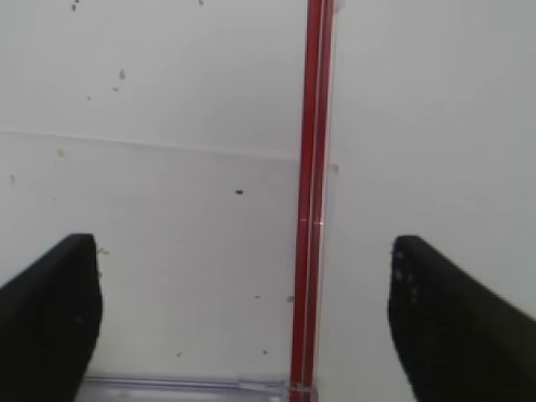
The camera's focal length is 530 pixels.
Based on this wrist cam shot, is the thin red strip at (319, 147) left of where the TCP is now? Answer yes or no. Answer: no
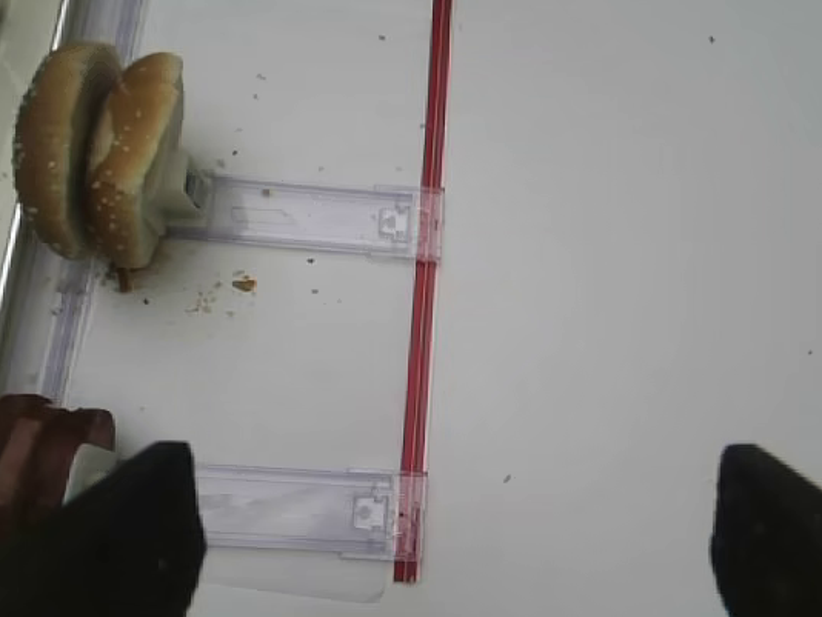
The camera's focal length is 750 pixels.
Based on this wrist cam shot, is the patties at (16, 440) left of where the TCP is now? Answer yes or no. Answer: yes
